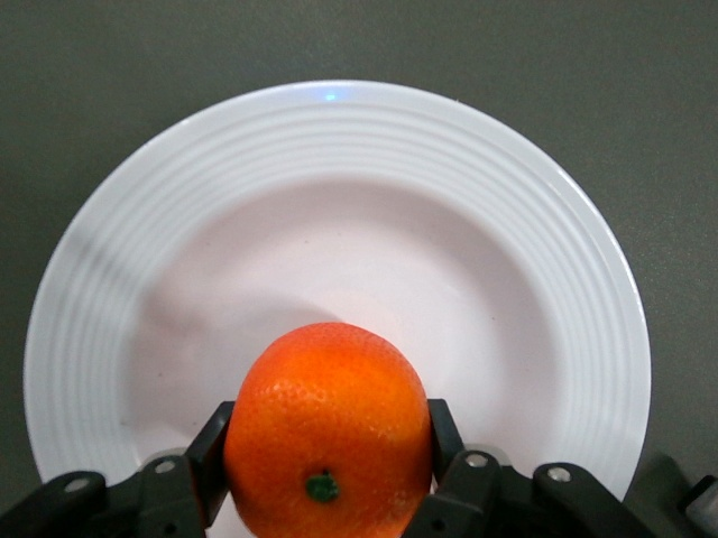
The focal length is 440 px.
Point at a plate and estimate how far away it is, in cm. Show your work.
Pixel: (539, 212)
Edges: (44, 276), (639, 295)
Span in pixels = √((639 - 44)² + (295 - 276)²) = 595 px
Actual span ≈ 20.0 cm
Distance from the camera = focal length · actual span / span in pixels = 440 · 20.0 / 595 = 14.8 cm
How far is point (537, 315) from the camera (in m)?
0.158
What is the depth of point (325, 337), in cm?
13.7
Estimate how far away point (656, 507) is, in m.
0.200
